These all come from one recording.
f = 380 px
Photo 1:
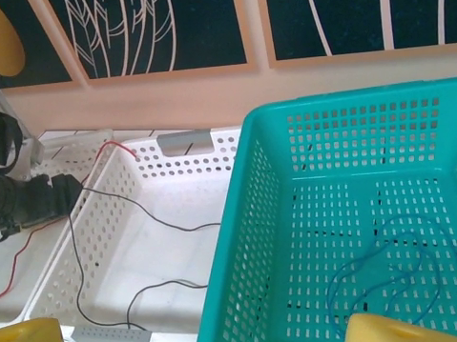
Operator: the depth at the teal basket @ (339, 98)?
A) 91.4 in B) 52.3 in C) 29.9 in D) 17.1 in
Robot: D)
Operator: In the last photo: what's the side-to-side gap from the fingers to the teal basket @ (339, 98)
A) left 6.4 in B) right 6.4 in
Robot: B)
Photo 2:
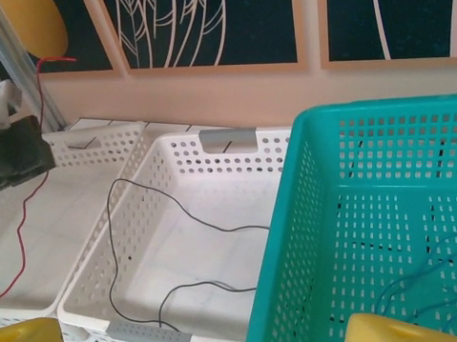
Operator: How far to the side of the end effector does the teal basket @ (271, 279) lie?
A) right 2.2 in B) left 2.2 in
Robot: A)
